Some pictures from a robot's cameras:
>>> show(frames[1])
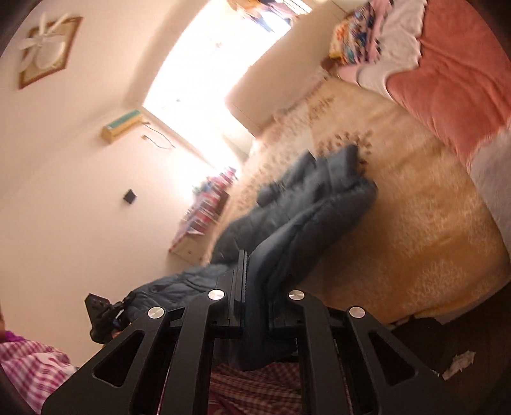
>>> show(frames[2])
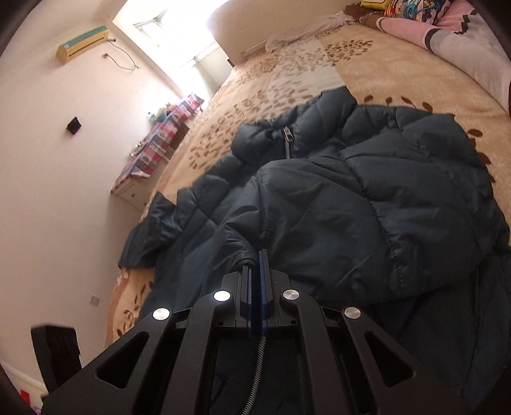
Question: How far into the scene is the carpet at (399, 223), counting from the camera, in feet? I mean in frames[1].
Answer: 0.8 feet

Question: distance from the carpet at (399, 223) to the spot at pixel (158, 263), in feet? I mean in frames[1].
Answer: 6.8 feet

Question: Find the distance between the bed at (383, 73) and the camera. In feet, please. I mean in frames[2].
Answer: 1.0 feet

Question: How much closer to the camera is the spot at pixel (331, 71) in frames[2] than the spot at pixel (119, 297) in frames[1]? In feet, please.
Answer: 3.2 feet

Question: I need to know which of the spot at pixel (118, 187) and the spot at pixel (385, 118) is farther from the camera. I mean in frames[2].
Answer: The spot at pixel (118, 187)

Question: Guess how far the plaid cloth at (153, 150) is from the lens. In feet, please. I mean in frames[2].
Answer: 4.4 feet

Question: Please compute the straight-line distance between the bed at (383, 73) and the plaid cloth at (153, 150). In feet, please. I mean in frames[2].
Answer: 5.0 feet

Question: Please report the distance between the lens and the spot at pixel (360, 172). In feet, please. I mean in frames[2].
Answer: 0.6 feet

